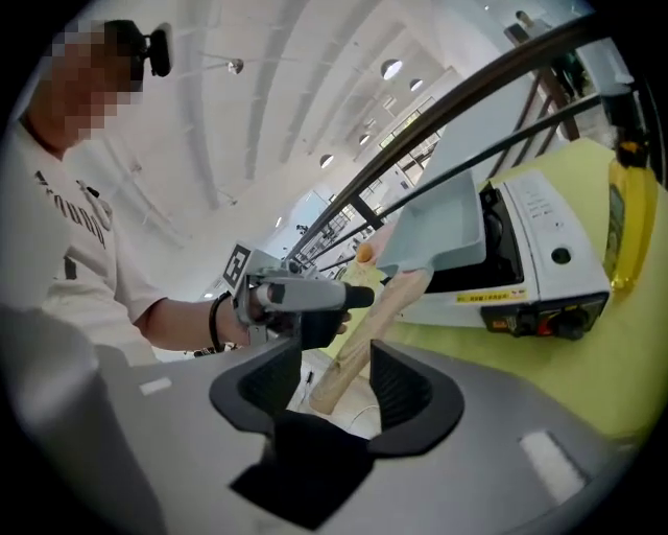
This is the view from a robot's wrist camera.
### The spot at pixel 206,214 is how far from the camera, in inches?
130.4 in.

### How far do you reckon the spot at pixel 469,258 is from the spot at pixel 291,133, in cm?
524.9 cm.

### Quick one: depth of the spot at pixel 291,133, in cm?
362.2 cm.

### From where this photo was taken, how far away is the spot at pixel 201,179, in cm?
249.5 cm.

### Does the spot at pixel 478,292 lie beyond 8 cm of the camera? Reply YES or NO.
YES.

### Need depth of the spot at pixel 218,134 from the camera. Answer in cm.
205.3 cm.

